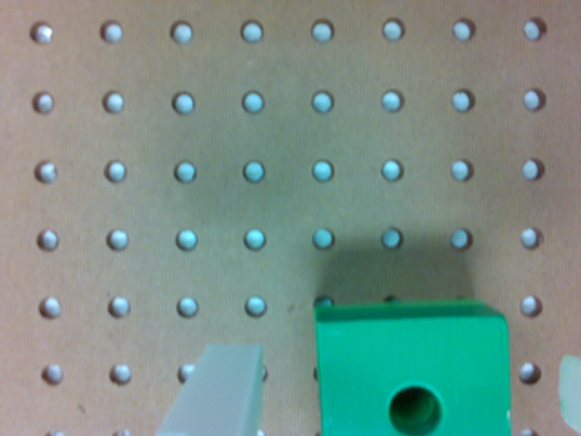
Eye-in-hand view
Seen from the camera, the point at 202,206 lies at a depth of 20.4 cm.
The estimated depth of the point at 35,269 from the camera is 20.6 cm.
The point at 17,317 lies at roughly 20.7 cm from the camera.
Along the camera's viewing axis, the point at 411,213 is 20.4 cm out.
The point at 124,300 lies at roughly 20.7 cm from the camera.
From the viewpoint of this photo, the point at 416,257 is 20.5 cm away.
